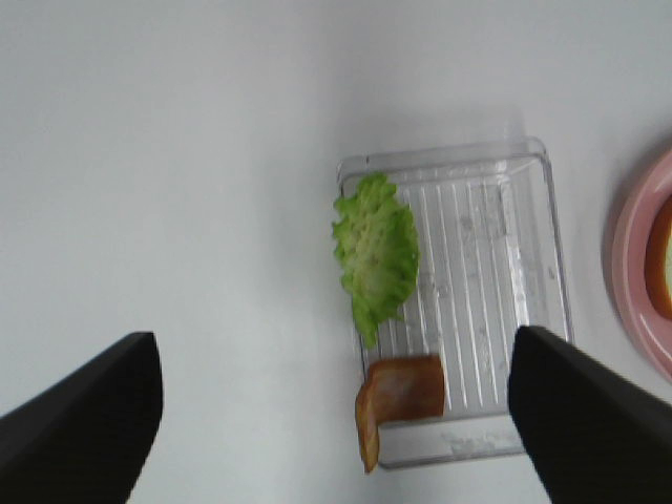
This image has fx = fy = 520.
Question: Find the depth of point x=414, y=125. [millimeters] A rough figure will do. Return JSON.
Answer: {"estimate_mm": 374}

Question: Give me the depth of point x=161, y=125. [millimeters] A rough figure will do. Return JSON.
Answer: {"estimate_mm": 367}

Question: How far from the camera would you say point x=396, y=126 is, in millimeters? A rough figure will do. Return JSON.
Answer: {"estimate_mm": 374}

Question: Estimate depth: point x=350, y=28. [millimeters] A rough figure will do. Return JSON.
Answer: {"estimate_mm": 375}

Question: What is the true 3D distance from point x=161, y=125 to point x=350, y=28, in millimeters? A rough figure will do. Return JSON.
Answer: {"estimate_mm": 152}

